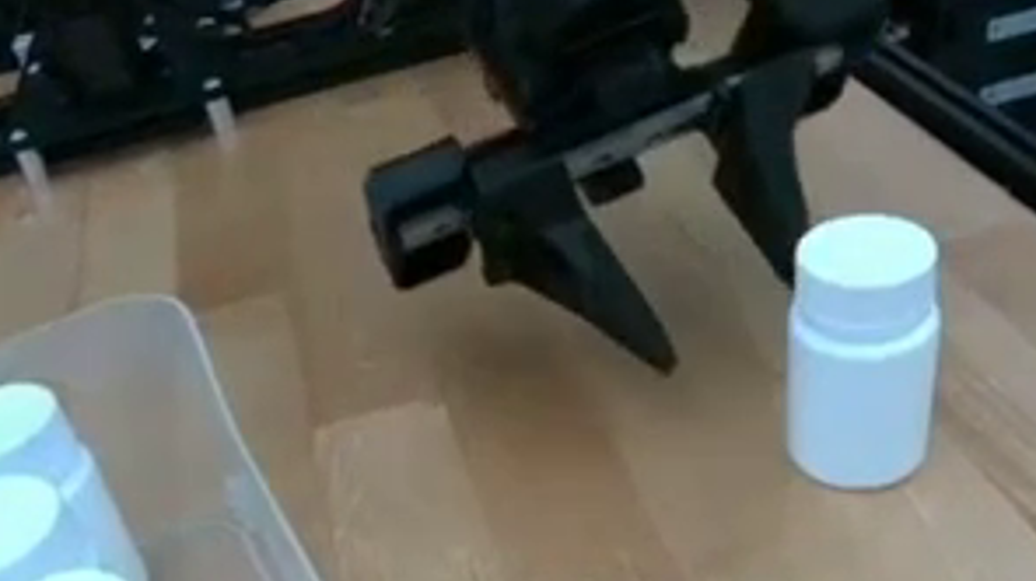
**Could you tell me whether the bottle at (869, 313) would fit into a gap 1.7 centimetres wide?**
No

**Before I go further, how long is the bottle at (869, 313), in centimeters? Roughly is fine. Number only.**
8

